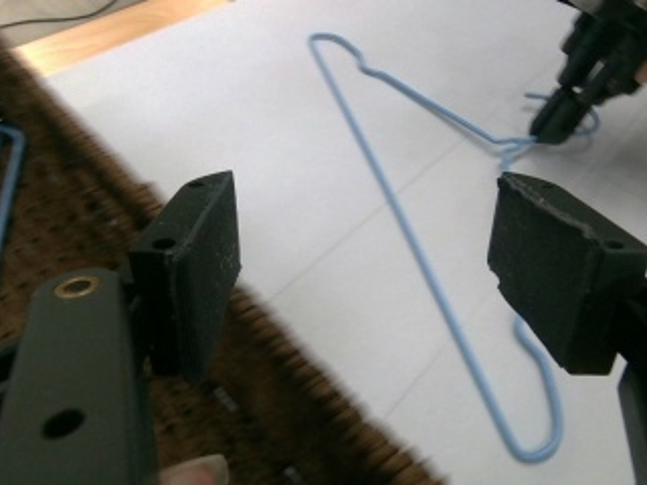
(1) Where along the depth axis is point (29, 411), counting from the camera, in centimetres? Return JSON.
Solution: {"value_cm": 5.3}
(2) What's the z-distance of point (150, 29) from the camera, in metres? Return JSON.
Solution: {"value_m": 0.462}
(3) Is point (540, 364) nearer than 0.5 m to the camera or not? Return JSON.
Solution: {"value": true}
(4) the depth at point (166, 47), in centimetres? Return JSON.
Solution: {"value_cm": 41.1}
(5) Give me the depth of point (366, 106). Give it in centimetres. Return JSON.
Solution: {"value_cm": 37.2}
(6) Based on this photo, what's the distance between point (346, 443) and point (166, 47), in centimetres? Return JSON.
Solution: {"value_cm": 40.9}
